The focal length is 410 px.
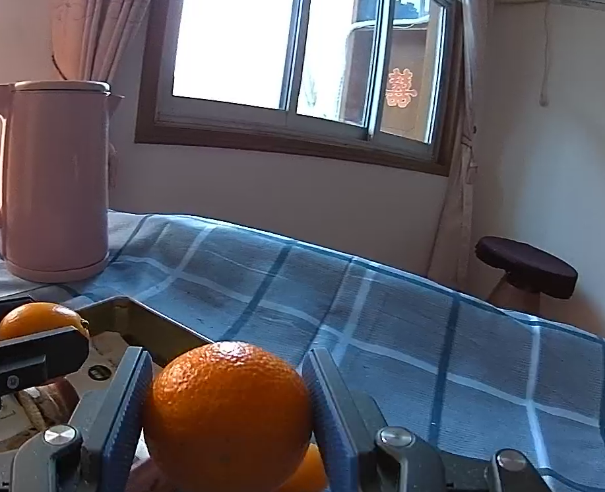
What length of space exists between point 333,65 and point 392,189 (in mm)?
675

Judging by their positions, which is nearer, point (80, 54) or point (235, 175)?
point (80, 54)

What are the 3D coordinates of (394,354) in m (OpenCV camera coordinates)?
(0.091, 0.103, 0.374)

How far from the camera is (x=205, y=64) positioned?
1270 mm

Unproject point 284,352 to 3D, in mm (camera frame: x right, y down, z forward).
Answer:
(-14, 96, 357)

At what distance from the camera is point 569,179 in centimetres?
199.0

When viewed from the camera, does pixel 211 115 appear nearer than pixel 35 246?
No

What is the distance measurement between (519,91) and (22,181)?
261.4 cm

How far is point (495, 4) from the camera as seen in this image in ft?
6.96

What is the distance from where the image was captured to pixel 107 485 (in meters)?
0.06

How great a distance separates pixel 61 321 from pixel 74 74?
0.99 m

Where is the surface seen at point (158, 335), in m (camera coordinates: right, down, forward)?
(-0.112, 0.071, 0.299)

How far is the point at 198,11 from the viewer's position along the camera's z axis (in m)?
1.18

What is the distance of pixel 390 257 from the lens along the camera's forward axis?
7.101ft

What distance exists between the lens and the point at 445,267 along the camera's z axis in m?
2.37

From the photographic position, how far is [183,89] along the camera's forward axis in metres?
1.24

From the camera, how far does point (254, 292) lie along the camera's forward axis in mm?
427

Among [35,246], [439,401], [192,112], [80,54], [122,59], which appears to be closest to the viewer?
[439,401]

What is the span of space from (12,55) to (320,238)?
1.36 m

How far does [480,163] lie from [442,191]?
38.5 cm

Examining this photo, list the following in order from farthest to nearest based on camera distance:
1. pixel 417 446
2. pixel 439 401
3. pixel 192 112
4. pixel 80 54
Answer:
pixel 192 112
pixel 80 54
pixel 439 401
pixel 417 446

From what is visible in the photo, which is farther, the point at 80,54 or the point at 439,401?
the point at 80,54

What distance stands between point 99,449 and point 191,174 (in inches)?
49.97
